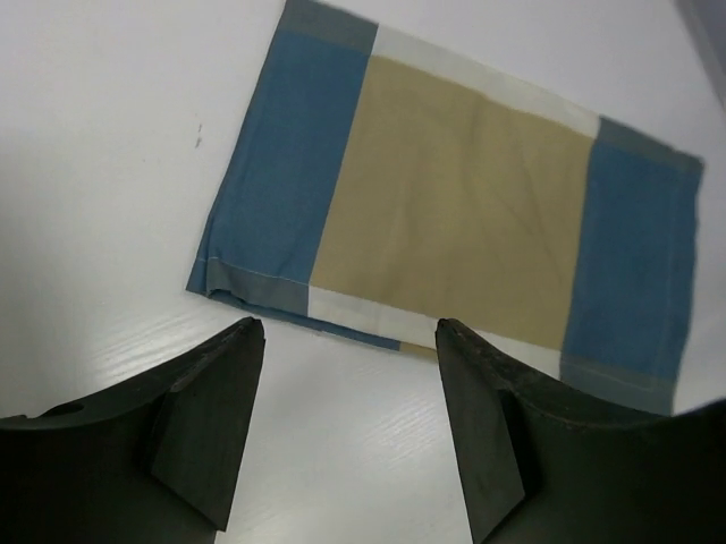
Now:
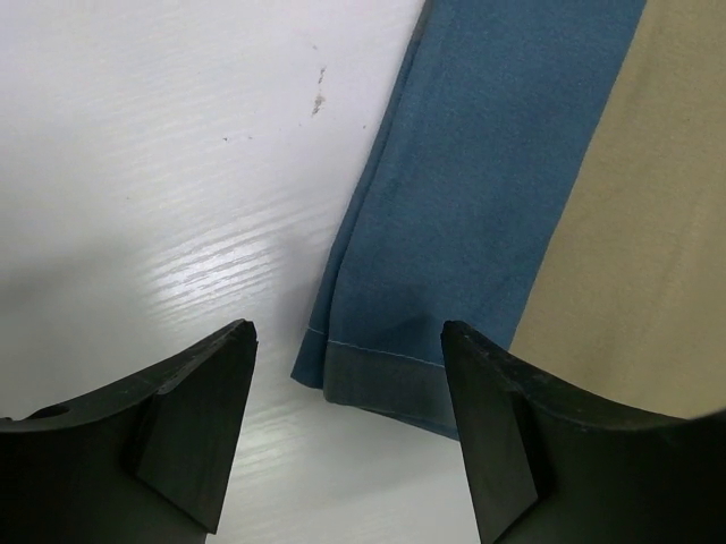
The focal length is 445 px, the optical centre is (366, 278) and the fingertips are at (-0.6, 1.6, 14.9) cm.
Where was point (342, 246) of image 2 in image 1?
[215, 210]
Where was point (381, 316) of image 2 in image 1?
[239, 248]
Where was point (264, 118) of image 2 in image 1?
[167, 149]
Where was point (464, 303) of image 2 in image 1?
[286, 241]
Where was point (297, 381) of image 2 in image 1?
[190, 291]
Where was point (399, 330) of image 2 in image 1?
[250, 256]
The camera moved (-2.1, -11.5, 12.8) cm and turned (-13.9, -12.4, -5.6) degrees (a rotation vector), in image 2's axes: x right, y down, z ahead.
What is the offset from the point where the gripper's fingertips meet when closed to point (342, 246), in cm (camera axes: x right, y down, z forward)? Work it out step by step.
In image 1: (215, 210)
Lens distortion: small
With the camera's turn undone = (215, 210) rotated by (13.9, 12.4, 5.6) degrees = (323, 88)
Shift in y = 88 - 246 = -158 px
Pixels from centre = 88 - 278 = -190 px
Depth = (focal length · move down - pixels from centre · move ahead) / shift = (445 · (-11.5) - (-190) · 12.8) / (-158) = (-5117.5 - (-2432)) / (-158) = -2685.5 / (-158) = 17.0 cm
Right of the camera = (x - centre x) · depth / focal length = (342 - 366) · 17.0 / 445 = -0.9 cm
Down from the camera = (y - centre y) · depth / focal length = (246 - 278) · 17.0 / 445 = -1.2 cm
Offset = (right, down, depth) - fingertips = (-0.9, -1.2, 17.0) - (-0.6, 1.6, 14.9) = (-0.3, -2.8, 2.1) cm
Would the fingertips close on that exact spot? no
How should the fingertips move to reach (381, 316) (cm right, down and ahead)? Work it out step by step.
In image 1: (239, 248)
Lens distortion: small
With the camera's turn undone = (239, 248) rotated by (13.9, 12.4, 5.6) degrees = (344, 131)
Shift in y = 131 - 316 = -185 px
Pixels from centre = 131 - 278 = -147 px
Depth = (focal length · move down - pixels from centre · move ahead) / shift = (445 · (-11.5) - (-147) · 12.8) / (-185) = (-5117.5 - (-1881.6)) / (-185) = -3235.9 / (-185) = 17.5 cm
Right of the camera = (x - centre x) · depth / focal length = (381 - 366) · 17.5 / 445 = 0.6 cm
Down from the camera = (y - centre y) · depth / focal length = (316 - 278) · 17.5 / 445 = 1.5 cm
Offset = (right, down, depth) - fingertips = (0.6, 1.5, 17.5) - (-0.6, 1.6, 14.9) = (1.2, -0.1, 2.6) cm
Would the fingertips close on that exact spot? no
